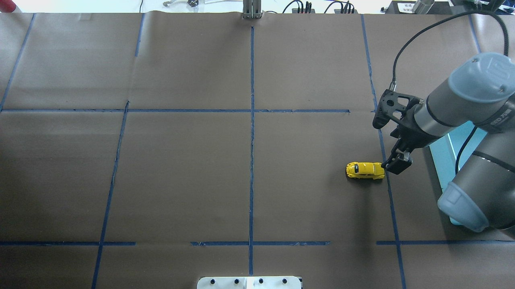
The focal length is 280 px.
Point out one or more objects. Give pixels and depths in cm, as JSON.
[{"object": "red fire extinguisher", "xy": [6, 6], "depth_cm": 114.1}, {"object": "silver metal cylinder", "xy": [420, 7], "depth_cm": 107.9}, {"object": "grey aluminium frame post", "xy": [252, 9], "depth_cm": 99.1}]
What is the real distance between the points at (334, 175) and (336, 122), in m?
0.175
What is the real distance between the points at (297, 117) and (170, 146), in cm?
40.3
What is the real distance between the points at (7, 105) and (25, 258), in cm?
49.0
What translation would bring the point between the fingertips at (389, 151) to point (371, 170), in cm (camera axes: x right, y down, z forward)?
-0.6, 5.7, 9.7
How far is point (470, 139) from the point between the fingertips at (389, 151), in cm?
16.4
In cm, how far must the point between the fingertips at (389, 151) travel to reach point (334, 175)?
18.0
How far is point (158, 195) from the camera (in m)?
0.798
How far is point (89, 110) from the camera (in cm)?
89.4
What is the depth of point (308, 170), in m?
0.829
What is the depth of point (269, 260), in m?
0.739
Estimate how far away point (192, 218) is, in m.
0.778
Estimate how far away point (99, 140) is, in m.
0.857
